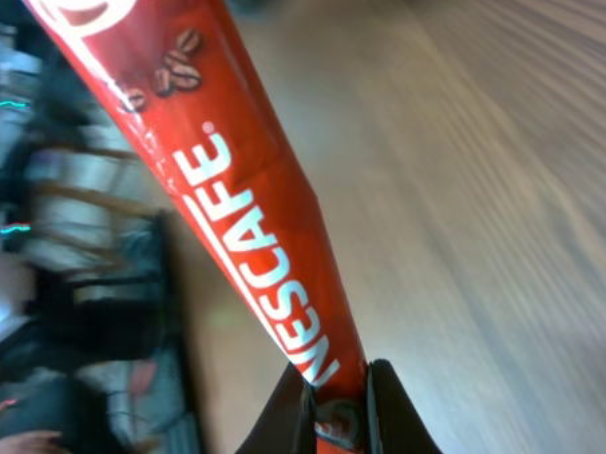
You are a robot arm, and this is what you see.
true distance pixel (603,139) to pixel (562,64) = 52 mm
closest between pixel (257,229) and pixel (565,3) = pixel (257,229)
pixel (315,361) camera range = 78 mm
